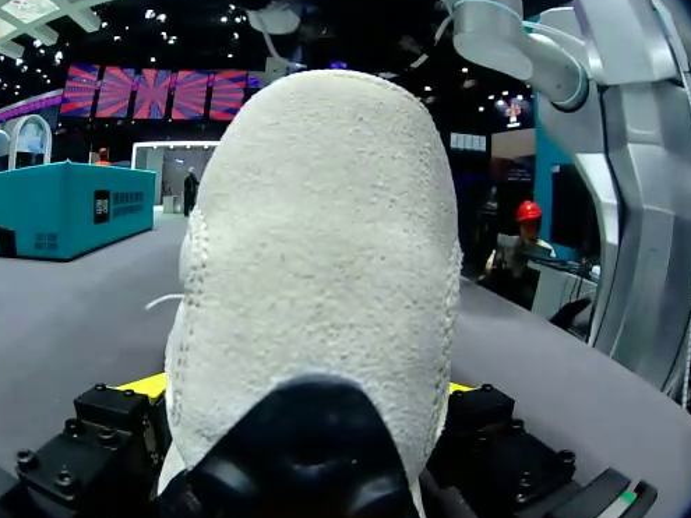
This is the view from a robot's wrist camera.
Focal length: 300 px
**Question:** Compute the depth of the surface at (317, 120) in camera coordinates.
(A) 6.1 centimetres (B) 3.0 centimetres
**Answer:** (A) 6.1 centimetres

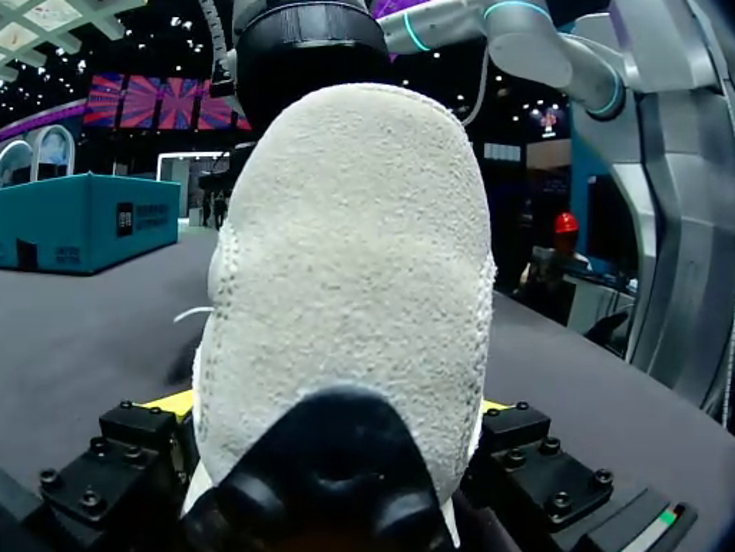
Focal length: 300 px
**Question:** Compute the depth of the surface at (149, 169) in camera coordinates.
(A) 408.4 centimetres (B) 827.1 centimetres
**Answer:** (A) 408.4 centimetres

